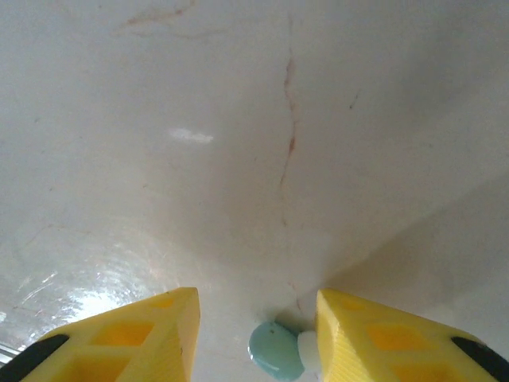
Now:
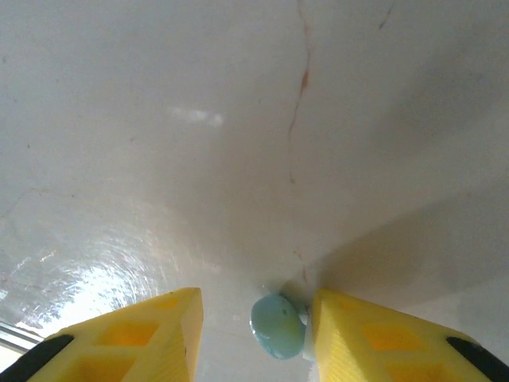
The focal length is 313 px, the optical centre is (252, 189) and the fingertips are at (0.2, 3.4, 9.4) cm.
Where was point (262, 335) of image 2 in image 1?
[260, 359]
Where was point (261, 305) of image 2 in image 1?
[259, 332]
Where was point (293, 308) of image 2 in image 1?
[289, 333]
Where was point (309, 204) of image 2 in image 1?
[300, 241]
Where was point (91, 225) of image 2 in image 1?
[103, 257]
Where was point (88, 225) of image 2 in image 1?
[100, 257]
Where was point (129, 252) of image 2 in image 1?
[137, 281]
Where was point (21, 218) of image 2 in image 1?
[37, 251]
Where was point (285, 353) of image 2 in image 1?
[284, 374]
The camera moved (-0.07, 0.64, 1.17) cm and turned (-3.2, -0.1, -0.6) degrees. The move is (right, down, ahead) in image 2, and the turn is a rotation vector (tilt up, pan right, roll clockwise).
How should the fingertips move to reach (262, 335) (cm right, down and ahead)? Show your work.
Match in image 1: (260, 359)
Lens distortion: small
Without the rotation = (260, 359) rotated by (3.2, 0.1, 0.6) degrees = (259, 337)
Parallax in x = 259 − 262 = -3 px, too small to triangulate
Estimated depth ≈ 9.6 cm
Right of the camera = (x − centre x) × depth / focal length = (262 − 252) × 9.6 / 313 = 0.3 cm
Down from the camera = (y − centre y) × depth / focal length = (335 − 189) × 9.6 / 313 = 4.5 cm
Offset = (right, down, depth) − fingertips = (0.3, 4.5, 9.6) − (0.2, 3.4, 9.4) = (0.1, 1.1, 0.2) cm
Between the fingers? maybe
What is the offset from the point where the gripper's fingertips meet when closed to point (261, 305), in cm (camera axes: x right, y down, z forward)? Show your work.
Match in image 1: (259, 332)
Lens distortion: small
Without the rotation = (259, 332) rotated by (3.2, 0.1, 0.6) degrees = (258, 311)
Parallax in y = 311 − 305 = 6 px, too small to triangulate
Estimated depth ≈ 9.7 cm
Right of the camera = (x − centre x) × depth / focal length = (261 − 252) × 9.7 / 313 = 0.3 cm
Down from the camera = (y − centre y) × depth / focal length = (305 − 189) × 9.7 / 313 = 3.6 cm
Offset = (right, down, depth) − fingertips = (0.3, 3.6, 9.7) − (0.2, 3.4, 9.4) = (0.1, 0.2, 0.3) cm
Between the fingers? yes
